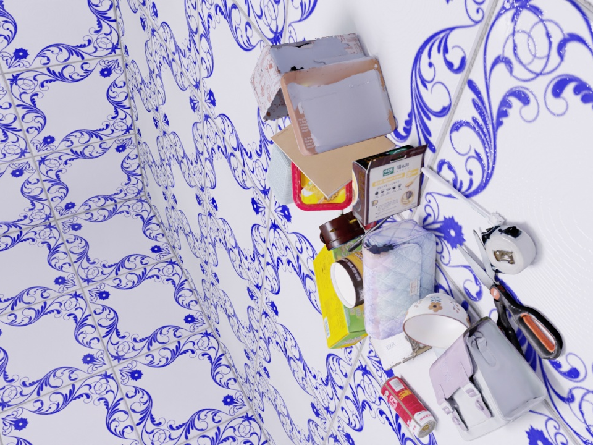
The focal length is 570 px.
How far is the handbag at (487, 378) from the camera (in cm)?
88.7
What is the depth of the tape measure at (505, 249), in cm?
77.8
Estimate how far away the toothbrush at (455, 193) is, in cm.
85.5
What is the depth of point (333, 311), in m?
1.177
